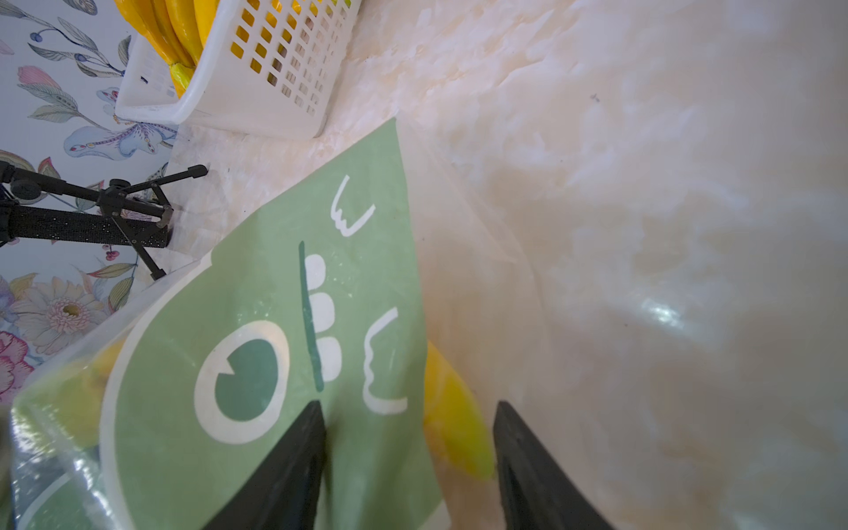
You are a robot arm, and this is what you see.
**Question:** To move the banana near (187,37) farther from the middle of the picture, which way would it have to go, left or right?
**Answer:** Left.

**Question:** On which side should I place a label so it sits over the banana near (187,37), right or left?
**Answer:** Left.

